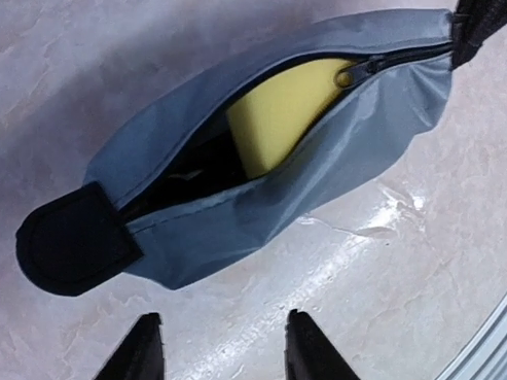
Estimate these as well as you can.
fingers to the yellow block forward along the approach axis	5.5 cm
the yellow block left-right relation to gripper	right
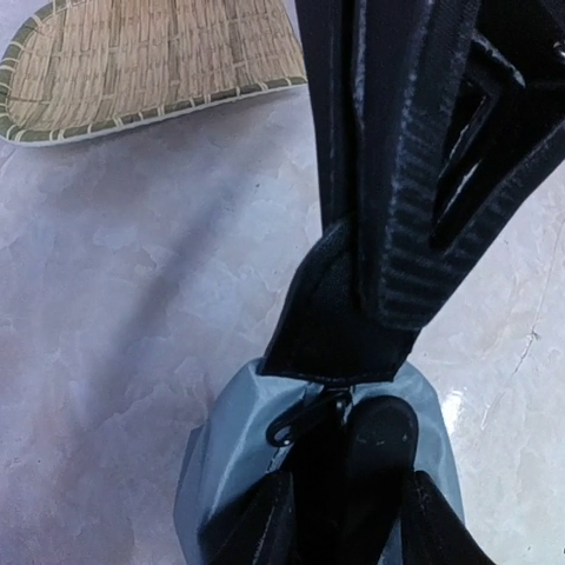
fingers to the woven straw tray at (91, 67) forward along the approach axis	20.8 cm
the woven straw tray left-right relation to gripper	left
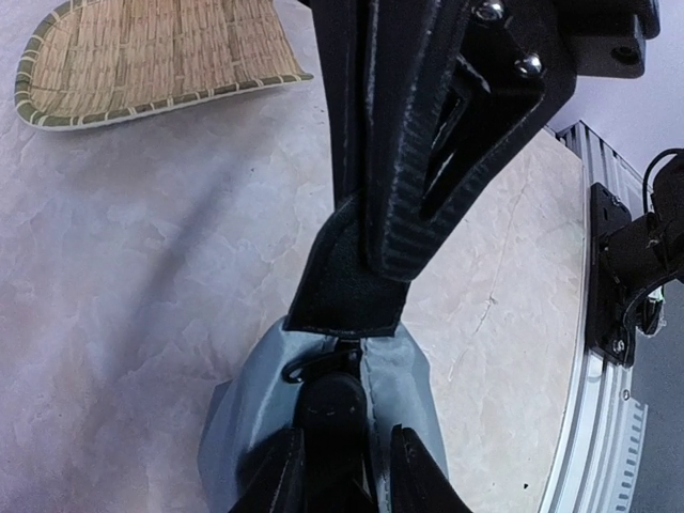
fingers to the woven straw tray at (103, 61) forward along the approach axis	20.6 cm
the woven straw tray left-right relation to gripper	left
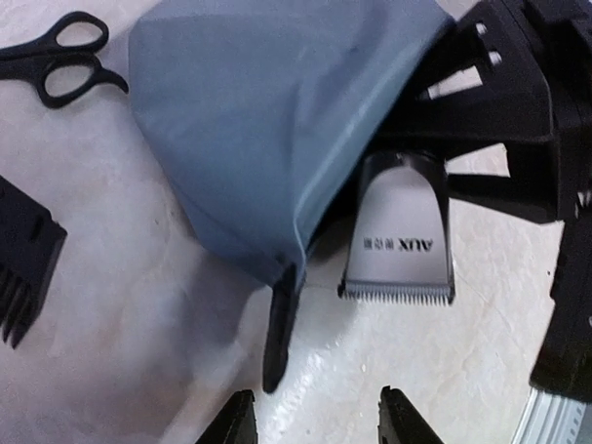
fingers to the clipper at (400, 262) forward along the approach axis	4.3 cm
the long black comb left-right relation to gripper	left
